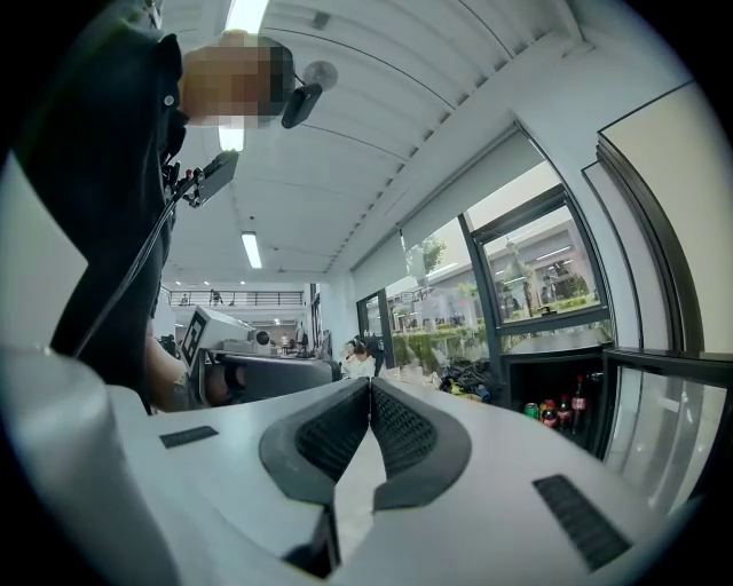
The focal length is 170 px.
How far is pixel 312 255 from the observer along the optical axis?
11.115 feet

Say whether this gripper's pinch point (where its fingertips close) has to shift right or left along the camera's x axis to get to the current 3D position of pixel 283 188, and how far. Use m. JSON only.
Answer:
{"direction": "left", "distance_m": 0.972}

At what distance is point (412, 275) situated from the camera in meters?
2.129

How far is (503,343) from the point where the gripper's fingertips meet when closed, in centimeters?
158.3

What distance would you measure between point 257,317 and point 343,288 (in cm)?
215.1

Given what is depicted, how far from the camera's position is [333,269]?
400.4 centimetres

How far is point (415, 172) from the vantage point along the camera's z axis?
1512 mm

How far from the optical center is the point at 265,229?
2.323m

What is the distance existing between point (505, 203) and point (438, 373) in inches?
70.97

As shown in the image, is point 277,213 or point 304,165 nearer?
point 304,165

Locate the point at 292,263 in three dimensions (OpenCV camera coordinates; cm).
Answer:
(-167.5, -66.7, 358.8)

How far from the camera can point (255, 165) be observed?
1.301 m

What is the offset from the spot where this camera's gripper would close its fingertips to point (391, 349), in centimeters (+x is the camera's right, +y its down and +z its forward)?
(34.9, 79.9, 245.0)

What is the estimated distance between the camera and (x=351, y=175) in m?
1.684

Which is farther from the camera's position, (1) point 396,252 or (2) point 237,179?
(1) point 396,252

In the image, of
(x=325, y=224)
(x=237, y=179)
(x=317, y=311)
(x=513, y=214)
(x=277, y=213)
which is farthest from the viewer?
(x=317, y=311)

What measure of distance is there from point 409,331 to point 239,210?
2771mm

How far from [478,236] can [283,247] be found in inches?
118.41

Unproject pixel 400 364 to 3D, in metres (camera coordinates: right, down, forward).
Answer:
(0.460, 1.030, 2.395)

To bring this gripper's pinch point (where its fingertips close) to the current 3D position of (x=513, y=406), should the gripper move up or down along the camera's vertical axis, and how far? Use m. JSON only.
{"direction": "down", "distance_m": 0.355}

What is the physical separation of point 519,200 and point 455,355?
1506 millimetres

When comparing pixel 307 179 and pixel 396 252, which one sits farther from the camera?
pixel 396 252

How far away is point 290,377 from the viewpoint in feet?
0.394

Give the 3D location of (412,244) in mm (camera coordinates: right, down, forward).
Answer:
(524, -592, 1974)

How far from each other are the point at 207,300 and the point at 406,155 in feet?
15.789

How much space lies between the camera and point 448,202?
1.488 m

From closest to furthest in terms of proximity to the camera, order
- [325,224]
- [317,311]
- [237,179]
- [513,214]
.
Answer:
[513,214]
[237,179]
[325,224]
[317,311]
